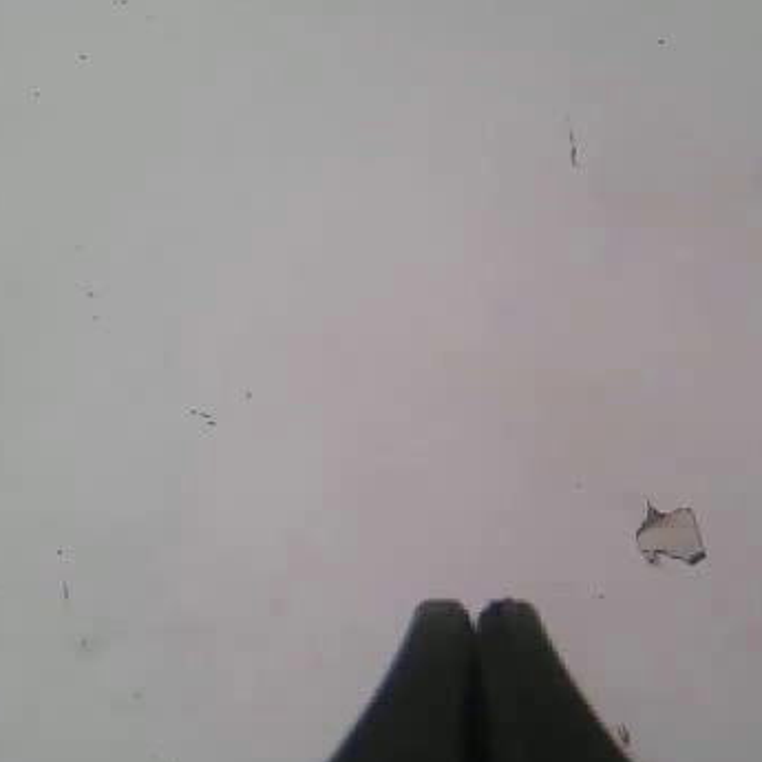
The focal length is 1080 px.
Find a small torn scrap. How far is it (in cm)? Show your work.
Position in the image: (668, 533)
Opposite edges: (637, 533), (699, 533)
Apparent span = 699 - 637 = 62 px
Actual span ≈ 1.9 cm
Depth = focal length · actual span / apparent span = 1080 · 1.9 / 62 = 33.1 cm
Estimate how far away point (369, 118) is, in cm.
46.3
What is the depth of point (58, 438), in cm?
30.6
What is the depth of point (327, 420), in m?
0.33
